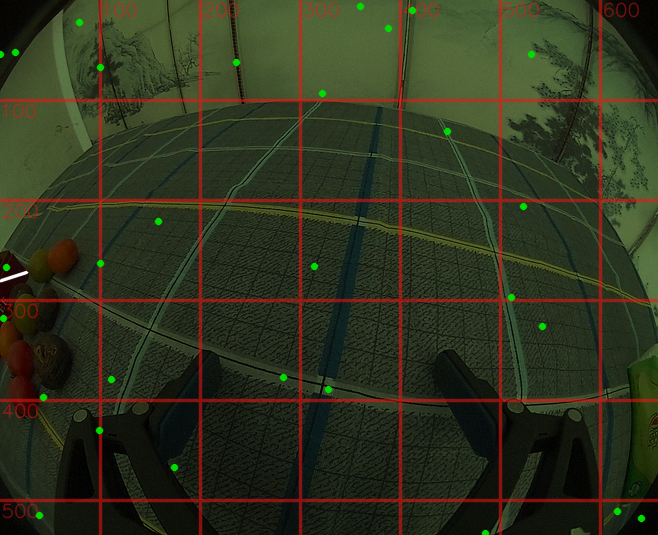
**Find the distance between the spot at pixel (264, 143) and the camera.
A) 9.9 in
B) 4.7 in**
A) 9.9 in

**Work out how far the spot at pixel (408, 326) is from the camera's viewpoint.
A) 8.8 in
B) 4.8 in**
B) 4.8 in

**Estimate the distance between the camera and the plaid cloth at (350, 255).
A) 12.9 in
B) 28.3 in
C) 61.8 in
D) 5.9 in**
D) 5.9 in

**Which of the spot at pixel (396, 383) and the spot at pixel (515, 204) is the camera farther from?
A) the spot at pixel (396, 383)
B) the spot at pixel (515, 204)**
B) the spot at pixel (515, 204)

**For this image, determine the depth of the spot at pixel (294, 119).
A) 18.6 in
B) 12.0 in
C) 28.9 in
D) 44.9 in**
B) 12.0 in

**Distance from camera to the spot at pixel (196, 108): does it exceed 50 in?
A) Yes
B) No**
B) No

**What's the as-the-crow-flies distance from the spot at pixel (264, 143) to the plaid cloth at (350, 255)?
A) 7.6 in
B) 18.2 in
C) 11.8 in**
A) 7.6 in

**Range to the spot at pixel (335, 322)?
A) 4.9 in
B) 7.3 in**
A) 4.9 in

